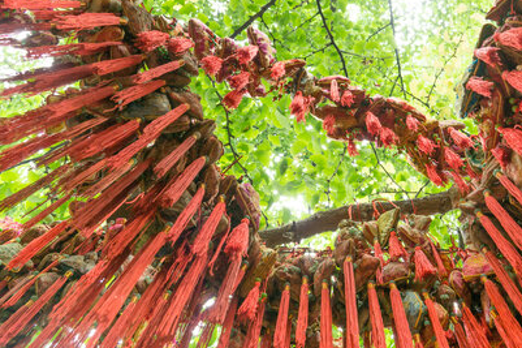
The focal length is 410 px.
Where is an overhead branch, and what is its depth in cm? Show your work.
Location: (356, 211)
Opposite edges: (259, 235), (452, 196)
Span in the image = sqrt((452 - 259)^2 + (235 - 196)^2) = 197 px
Real span: about 80.7 cm
Distance = focal length * real span / span in the image = 410 * 80.7 / 197 = 168.0 cm
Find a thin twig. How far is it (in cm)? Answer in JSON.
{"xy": [393, 33], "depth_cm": 216.7}
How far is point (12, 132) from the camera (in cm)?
92.3
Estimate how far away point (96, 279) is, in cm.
100.6
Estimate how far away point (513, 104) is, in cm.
106.8
